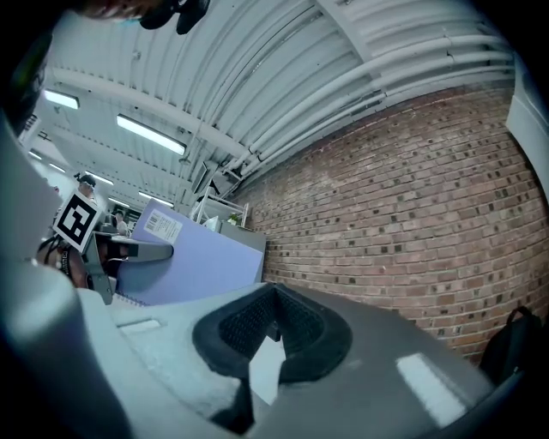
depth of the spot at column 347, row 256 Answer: 759 mm
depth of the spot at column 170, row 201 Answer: 3836 mm
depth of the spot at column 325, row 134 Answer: 1212 mm
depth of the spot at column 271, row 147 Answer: 1418 mm
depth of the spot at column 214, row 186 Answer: 2098 mm
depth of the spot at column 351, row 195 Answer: 861 mm
